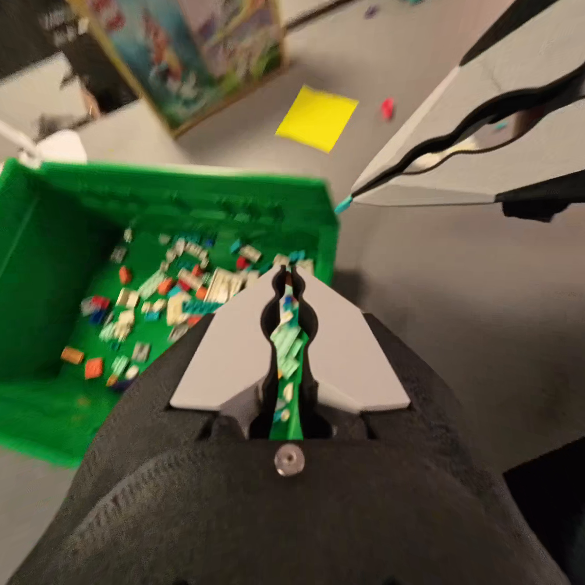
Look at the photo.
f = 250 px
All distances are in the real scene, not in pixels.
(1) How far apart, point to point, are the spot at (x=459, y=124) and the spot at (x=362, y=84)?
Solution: 29.1 centimetres
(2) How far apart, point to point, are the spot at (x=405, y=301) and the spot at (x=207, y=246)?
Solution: 22.4 centimetres
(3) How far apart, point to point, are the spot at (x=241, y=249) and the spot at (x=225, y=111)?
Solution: 21.3 centimetres
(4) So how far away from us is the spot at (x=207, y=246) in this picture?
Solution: 28.3 centimetres
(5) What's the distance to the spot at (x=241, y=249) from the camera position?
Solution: 27.3 centimetres
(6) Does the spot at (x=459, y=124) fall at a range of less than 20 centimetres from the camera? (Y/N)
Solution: Y
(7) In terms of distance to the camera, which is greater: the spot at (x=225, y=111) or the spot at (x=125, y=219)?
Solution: the spot at (x=225, y=111)
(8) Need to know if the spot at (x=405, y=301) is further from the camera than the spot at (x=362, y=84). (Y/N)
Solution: N
